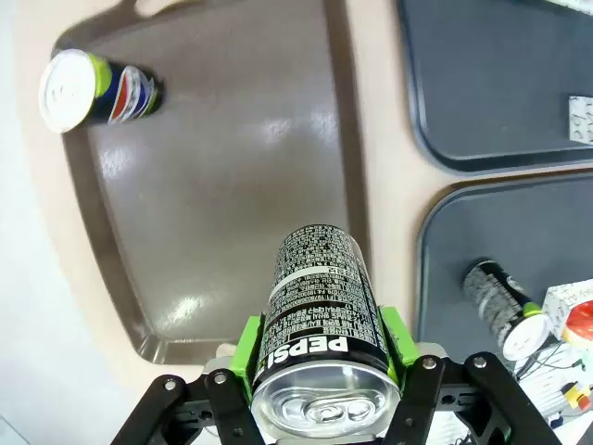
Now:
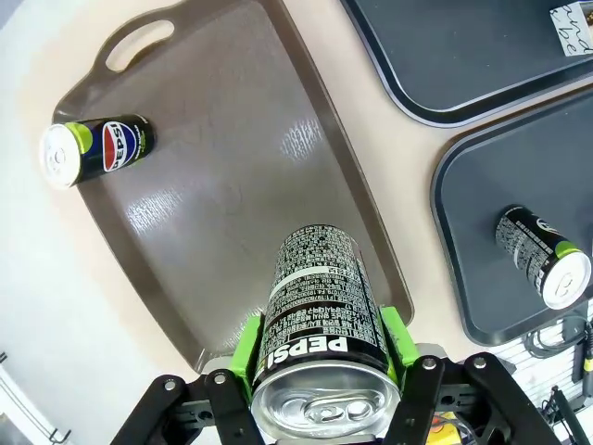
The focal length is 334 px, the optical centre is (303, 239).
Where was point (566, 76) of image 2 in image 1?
[564, 157]
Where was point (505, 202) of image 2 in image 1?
[480, 253]
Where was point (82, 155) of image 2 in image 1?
[95, 98]
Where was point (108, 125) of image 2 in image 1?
[128, 72]
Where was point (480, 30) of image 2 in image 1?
[509, 94]
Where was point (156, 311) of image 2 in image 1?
[110, 280]
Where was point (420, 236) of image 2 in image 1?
[396, 266]
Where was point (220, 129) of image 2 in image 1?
[236, 109]
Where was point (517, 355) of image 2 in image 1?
hidden
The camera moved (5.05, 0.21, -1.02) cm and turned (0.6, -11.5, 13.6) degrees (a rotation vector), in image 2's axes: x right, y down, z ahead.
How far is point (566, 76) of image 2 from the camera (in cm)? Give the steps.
In image 1: (564, 157)
Lens distortion: too large to triangulate
Depth by eye ≈ 23.8 cm
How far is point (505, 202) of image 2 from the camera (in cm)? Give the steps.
In image 1: (480, 253)
Lens distortion: too large to triangulate
Depth by eye ≈ 30.4 cm
